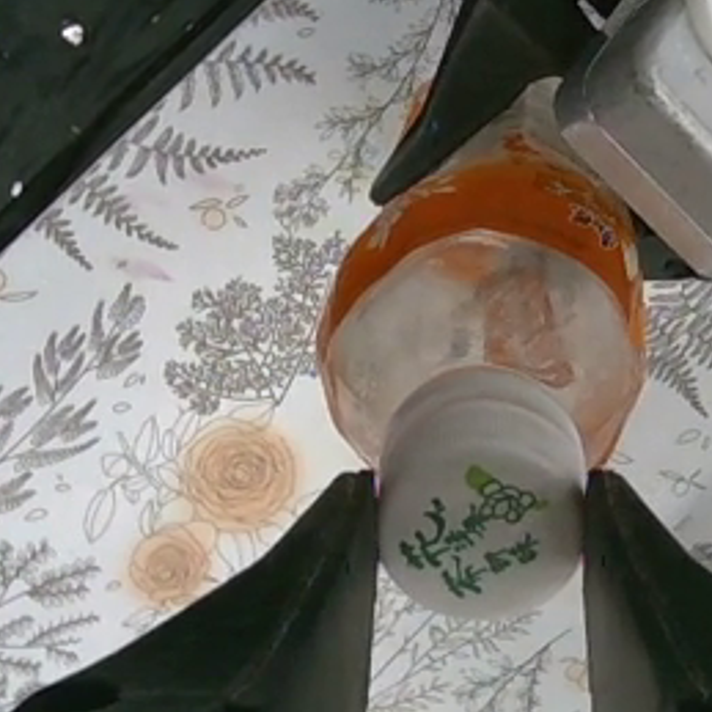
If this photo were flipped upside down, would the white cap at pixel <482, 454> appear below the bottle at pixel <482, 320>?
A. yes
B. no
B.
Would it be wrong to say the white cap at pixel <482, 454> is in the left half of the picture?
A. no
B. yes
B.
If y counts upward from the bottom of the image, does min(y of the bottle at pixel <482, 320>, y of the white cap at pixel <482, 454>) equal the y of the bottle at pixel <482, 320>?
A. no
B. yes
A.
